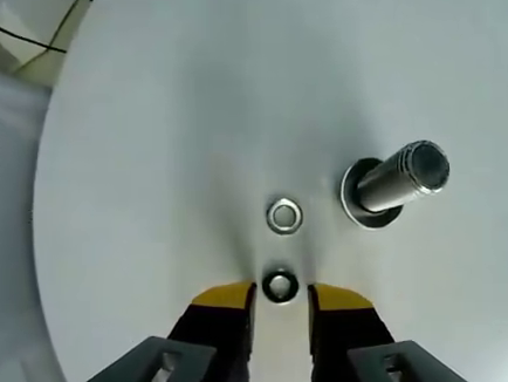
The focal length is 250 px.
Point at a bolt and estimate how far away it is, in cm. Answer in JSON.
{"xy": [397, 183], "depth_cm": 7.8}
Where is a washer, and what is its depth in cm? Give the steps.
Pixel: (280, 286)
Endpoints: (262, 286), (299, 286)
Size in the image = 299 - 262 = 37 px
True size ≈ 1.9 cm
Depth = focal length * true size / size in the image = 250 * 1.9 / 37 = 12.8 cm
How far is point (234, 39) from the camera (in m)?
0.16
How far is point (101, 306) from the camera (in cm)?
12.0
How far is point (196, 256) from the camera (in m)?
0.13
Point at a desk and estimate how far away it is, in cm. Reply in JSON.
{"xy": [158, 102], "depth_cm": 14.8}
